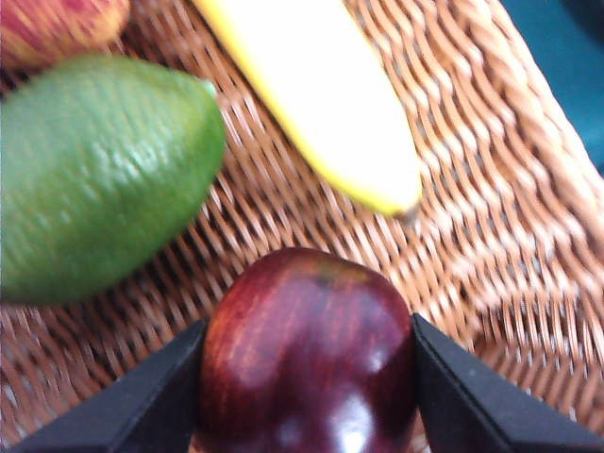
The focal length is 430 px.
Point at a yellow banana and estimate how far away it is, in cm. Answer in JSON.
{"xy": [320, 94], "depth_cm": 13.0}
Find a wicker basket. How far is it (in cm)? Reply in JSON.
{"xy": [490, 188], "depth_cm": 14.8}
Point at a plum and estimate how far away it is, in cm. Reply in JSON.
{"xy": [307, 354], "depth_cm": 8.9}
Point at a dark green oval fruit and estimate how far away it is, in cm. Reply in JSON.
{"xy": [93, 180], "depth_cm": 10.8}
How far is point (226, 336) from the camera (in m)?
0.10
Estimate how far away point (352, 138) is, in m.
0.13
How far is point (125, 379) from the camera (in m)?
0.09
